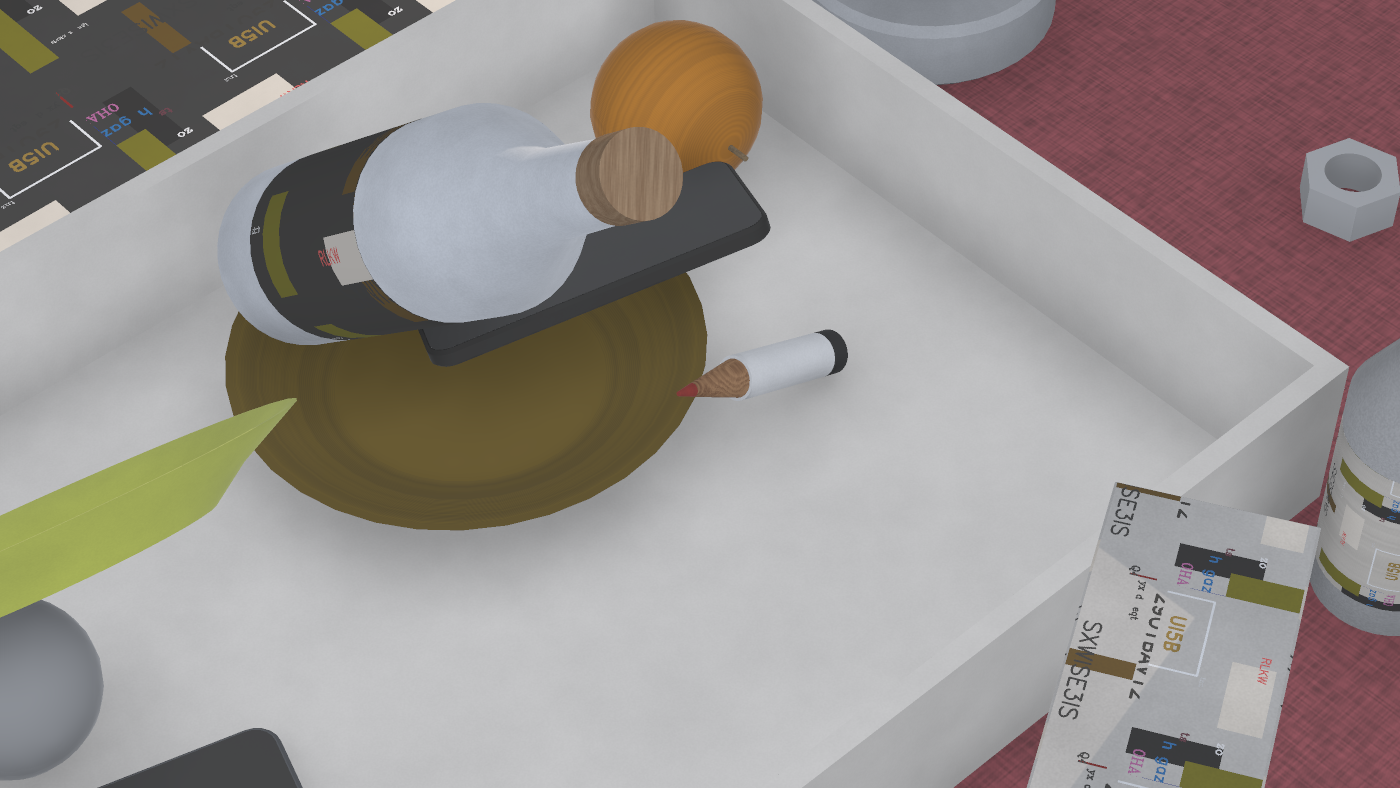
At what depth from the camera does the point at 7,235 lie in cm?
207.3

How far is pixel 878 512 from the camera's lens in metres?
1.06

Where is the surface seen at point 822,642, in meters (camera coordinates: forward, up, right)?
(1.021, -0.094, 0.046)

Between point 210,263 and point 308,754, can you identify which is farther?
point 210,263

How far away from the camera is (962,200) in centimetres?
113.8

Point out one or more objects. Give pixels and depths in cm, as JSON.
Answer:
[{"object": "bottle", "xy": [432, 223], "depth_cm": 92.7}, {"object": "marker", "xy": [772, 367], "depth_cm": 107.2}]

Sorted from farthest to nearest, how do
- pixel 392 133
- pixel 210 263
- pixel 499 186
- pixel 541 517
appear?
pixel 210 263 → pixel 541 517 → pixel 392 133 → pixel 499 186

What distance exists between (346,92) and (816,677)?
33.1cm

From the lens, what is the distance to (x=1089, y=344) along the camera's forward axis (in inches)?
44.12

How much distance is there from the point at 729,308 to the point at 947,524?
14.7 centimetres

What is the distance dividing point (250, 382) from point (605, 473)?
0.15m

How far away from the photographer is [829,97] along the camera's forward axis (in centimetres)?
117.7

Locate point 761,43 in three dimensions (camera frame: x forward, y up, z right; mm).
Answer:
(1197, 155, 27)

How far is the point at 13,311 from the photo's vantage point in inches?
42.52

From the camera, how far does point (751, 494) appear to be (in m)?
1.07

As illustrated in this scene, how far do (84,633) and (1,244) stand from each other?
1.15m

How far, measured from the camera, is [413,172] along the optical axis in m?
0.93

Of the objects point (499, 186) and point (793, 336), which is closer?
point (499, 186)
